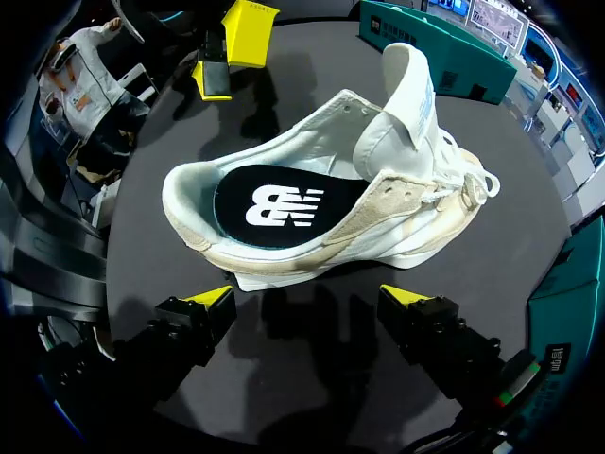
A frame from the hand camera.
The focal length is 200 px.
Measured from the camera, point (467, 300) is 15.0 cm away.
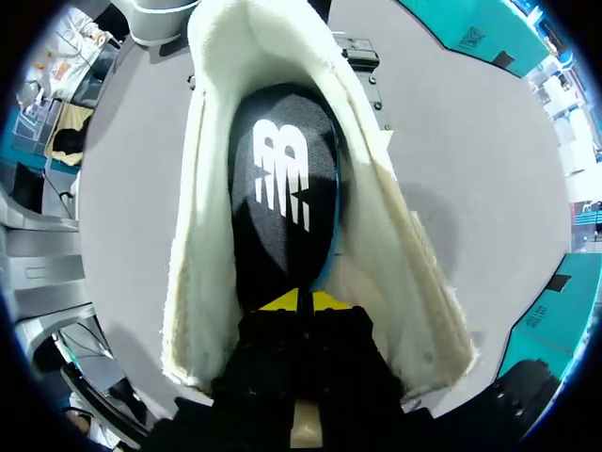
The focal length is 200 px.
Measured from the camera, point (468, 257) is 13.6 cm away.
